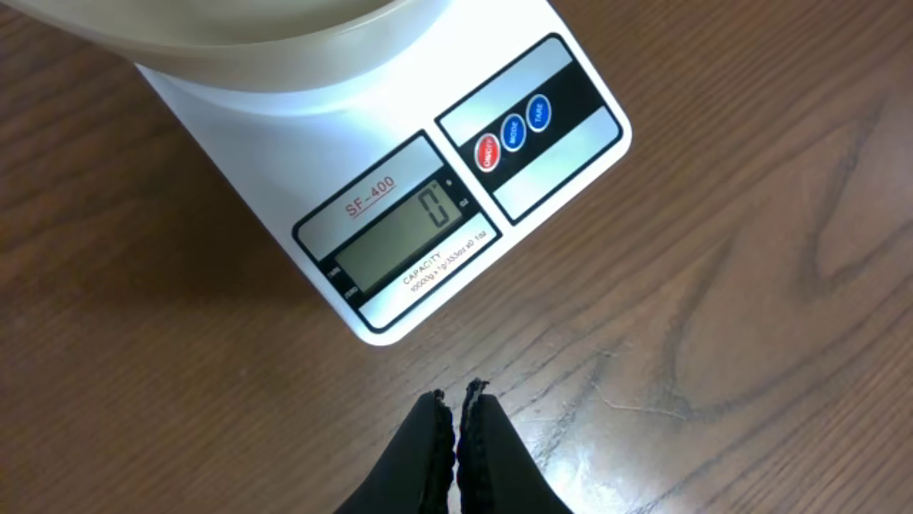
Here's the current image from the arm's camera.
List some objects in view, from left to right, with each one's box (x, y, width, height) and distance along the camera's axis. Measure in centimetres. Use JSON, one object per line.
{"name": "white bowl", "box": [0, 0, 451, 91], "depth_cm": 10.6}
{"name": "white digital kitchen scale", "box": [141, 0, 491, 346], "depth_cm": 18.7}

